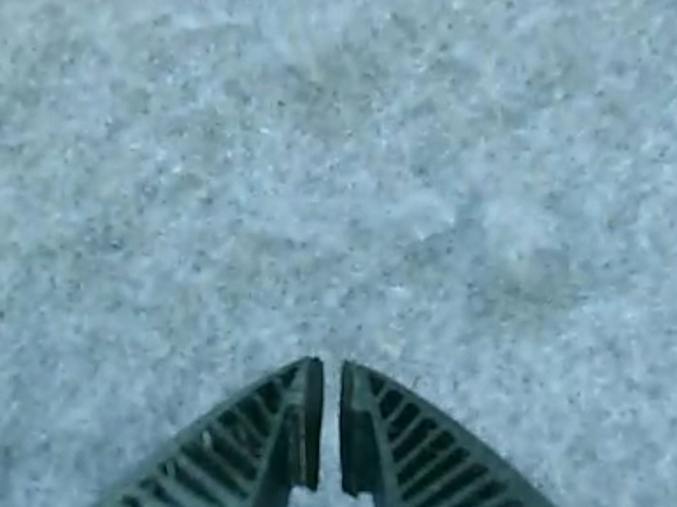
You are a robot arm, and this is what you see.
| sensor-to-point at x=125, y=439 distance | 154 mm |
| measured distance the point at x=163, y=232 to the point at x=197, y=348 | 25 mm |
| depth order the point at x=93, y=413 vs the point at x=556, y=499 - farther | The point at x=93, y=413 |
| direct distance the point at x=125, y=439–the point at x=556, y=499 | 80 mm |
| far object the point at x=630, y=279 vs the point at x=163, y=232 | The point at x=163, y=232 |
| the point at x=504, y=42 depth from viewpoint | 155 mm |
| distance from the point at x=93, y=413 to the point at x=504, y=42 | 108 mm |
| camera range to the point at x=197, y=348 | 155 mm |
